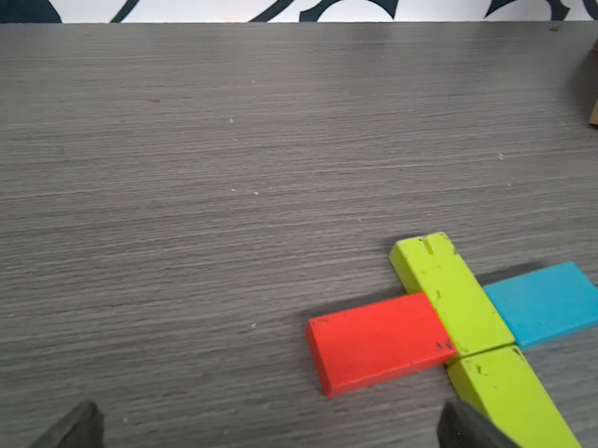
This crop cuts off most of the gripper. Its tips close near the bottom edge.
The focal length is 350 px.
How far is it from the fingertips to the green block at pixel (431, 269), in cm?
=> 12.8 centimeters.
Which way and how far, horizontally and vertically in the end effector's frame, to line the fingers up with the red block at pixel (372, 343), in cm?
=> Right: 4.8 centimeters, down: 2.7 centimeters.
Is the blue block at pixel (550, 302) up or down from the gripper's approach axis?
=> Down.
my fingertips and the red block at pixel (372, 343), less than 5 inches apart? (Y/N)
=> Y.
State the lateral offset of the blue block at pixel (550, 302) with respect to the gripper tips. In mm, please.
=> Right: 144 millimeters.
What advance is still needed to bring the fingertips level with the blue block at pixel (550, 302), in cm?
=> 7.9 centimeters.
